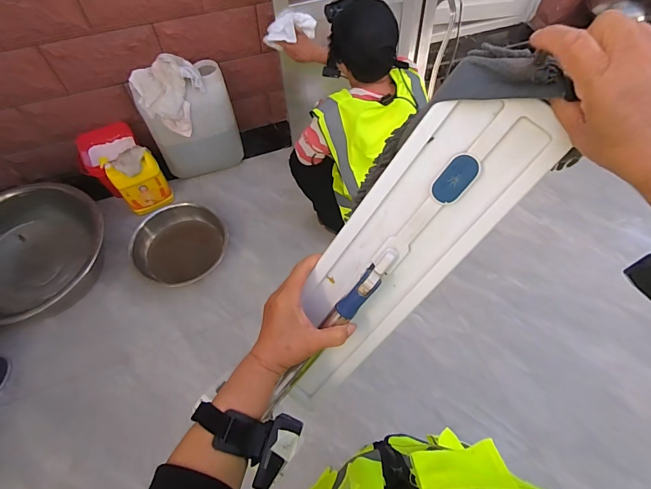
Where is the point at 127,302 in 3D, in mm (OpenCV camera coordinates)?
(-807, 235, 1484)

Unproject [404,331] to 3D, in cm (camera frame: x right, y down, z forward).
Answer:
(31.0, 34.1, 143.3)

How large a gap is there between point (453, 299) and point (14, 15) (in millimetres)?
1846

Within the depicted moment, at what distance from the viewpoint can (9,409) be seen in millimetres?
1232

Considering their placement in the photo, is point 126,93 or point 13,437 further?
point 126,93

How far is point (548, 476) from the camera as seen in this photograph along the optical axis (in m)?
1.17

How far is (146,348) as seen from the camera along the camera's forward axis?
57.13 inches

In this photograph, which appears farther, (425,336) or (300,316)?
(425,336)

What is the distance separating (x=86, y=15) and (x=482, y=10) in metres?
2.10

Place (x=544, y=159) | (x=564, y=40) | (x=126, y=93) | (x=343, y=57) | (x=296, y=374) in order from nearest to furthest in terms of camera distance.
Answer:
(x=564, y=40) < (x=544, y=159) < (x=296, y=374) < (x=343, y=57) < (x=126, y=93)

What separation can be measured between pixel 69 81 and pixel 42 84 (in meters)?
0.10

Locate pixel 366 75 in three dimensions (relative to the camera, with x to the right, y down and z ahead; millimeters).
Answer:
(117, -483, 1044)

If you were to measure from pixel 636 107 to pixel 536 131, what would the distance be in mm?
84

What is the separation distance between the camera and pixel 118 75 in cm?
147.1

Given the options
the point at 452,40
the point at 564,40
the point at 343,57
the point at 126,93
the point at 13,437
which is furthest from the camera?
the point at 452,40

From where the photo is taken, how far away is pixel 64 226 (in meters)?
1.44

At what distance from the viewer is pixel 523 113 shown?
316mm

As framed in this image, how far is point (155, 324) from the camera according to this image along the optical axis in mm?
1469

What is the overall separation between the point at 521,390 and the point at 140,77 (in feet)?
6.00

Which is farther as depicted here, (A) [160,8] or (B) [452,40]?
(B) [452,40]

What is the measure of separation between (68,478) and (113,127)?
1.37m

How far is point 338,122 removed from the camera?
42.56 inches

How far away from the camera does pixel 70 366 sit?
137.5 cm
